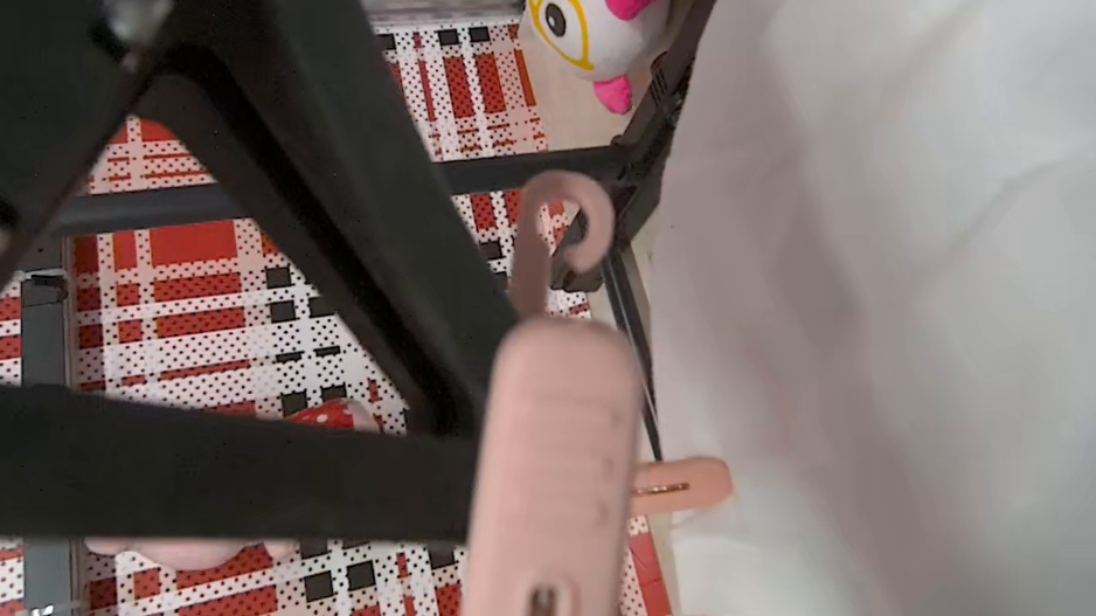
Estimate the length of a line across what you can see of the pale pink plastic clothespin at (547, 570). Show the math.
True size: about 1.3 cm
Opposite edges: (472, 560), (619, 581)
Size in the image = sqrt((619 - 472)^2 + (581 - 560)^2) = 148 px
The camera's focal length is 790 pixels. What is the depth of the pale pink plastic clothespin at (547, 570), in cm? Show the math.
Depth = focal length * true size / size in the image = 790 * 1.3 / 148 = 6.9 cm
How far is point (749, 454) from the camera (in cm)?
24.6
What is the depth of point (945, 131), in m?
0.146
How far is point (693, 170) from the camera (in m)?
0.242
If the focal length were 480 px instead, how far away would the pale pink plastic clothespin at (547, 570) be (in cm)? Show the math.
Depth = focal length * true size / size in the image = 480 * 1.3 / 148 = 4.2 cm
